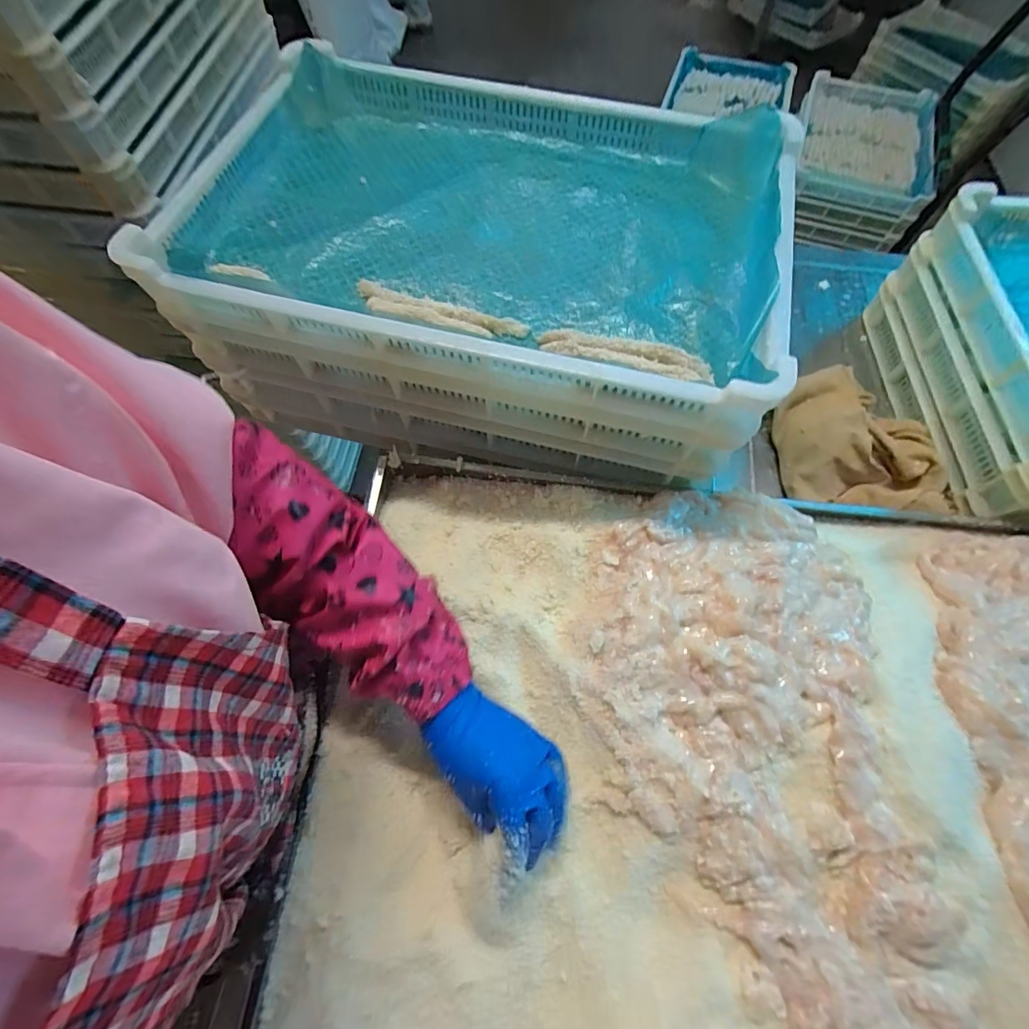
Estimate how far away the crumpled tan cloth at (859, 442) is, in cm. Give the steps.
Edge pixels: (771, 443), (933, 443)
True span ≈ 19.1 cm
Span in pixels = 933 - 771 = 162 px
Focal length ≈ 470 px
Depth = focal length · true span / span in pixels = 470 · 19.1 / 162 = 55.4 cm
